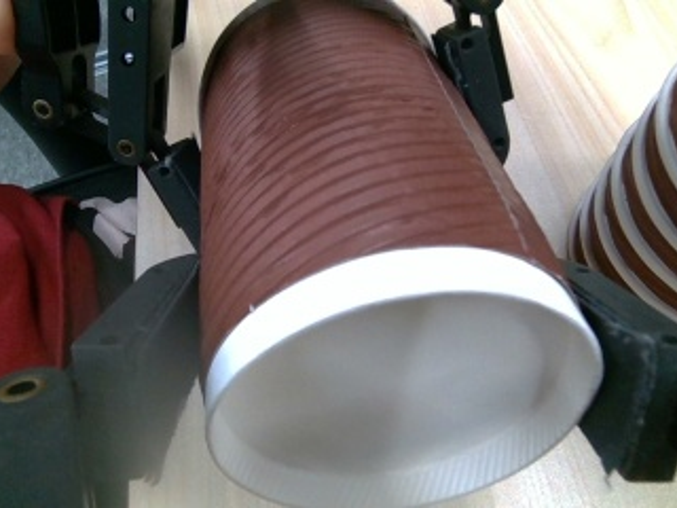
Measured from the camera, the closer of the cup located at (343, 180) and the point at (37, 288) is the cup located at (343, 180).
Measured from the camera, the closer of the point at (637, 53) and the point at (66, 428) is the point at (66, 428).
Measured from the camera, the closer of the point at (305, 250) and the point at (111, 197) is the point at (305, 250).
